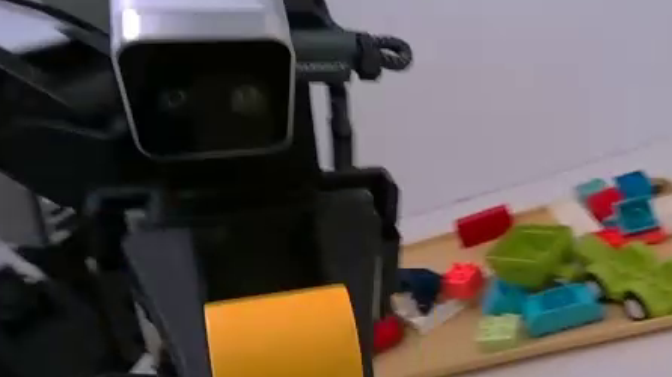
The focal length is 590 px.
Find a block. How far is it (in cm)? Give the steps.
Pixel: (488, 225)
Endpoints: (458, 235), (510, 217)
Span in the image = √((510 - 458)² + (235 - 217)²) = 55 px
Actual span ≈ 6.3 cm
Distance from the camera = focal length × actual span / span in the image = 590 × 6.3 / 55 = 67.6 cm
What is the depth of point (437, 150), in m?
0.811
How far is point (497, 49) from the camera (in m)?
0.743
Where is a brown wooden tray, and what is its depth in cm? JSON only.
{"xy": [445, 353], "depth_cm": 52.0}
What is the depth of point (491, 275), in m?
0.616
